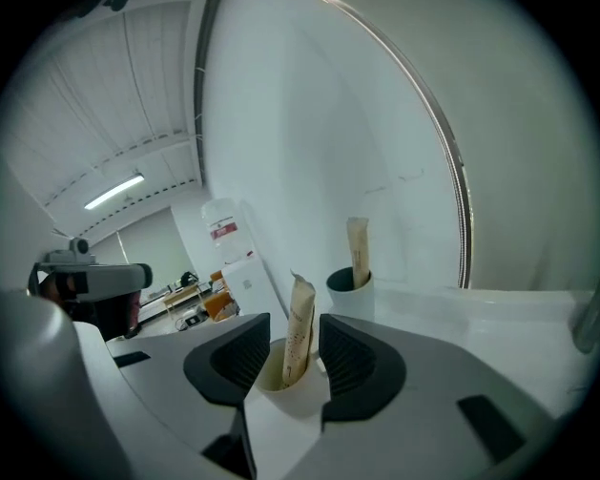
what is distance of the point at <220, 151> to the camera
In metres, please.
1.040

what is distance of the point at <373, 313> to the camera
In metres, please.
0.226

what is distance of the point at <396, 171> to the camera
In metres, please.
0.198

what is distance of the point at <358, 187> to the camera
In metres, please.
0.270

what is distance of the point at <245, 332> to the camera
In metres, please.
0.067

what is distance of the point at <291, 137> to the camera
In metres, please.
0.359

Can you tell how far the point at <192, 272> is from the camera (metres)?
3.114

